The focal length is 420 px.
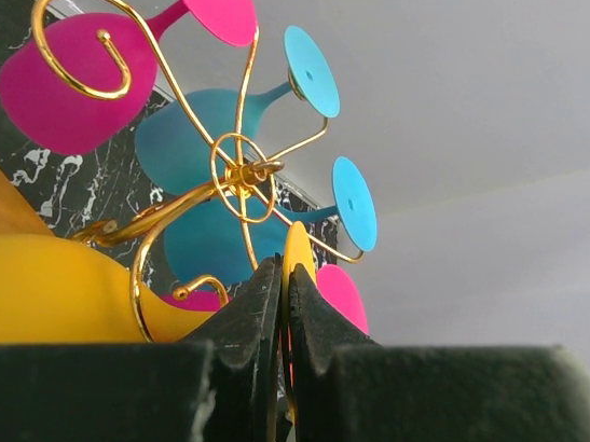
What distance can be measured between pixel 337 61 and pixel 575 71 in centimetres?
36.7

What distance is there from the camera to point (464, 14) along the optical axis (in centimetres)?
56.6

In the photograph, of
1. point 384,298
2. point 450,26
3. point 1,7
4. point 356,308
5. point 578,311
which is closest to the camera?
point 356,308

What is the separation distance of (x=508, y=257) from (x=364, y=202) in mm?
653

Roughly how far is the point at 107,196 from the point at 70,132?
0.872 feet

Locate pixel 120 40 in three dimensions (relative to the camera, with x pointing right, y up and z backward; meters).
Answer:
(-0.108, 0.112, -0.256)

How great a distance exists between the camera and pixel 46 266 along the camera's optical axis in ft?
0.528

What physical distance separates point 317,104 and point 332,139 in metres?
0.512

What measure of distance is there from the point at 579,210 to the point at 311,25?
0.640 metres

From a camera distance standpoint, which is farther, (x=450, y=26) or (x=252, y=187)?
(x=450, y=26)

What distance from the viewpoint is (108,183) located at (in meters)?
0.542

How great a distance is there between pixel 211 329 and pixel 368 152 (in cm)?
79.7

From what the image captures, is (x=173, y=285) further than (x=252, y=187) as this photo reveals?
Yes

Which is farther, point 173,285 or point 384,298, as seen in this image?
point 384,298

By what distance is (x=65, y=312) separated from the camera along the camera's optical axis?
0.158 m

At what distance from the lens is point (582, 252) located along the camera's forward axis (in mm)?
792

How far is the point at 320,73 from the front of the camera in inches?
13.32

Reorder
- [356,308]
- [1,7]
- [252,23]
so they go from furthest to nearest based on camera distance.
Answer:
1. [1,7]
2. [356,308]
3. [252,23]

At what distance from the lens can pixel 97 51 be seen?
25.6cm

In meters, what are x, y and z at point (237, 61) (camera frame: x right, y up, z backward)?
(-0.088, 0.244, -0.642)

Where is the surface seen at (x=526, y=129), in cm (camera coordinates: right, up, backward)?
(42.4, 16.7, -76.9)

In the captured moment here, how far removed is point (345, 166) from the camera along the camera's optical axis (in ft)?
1.073

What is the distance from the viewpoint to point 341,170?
1.049ft
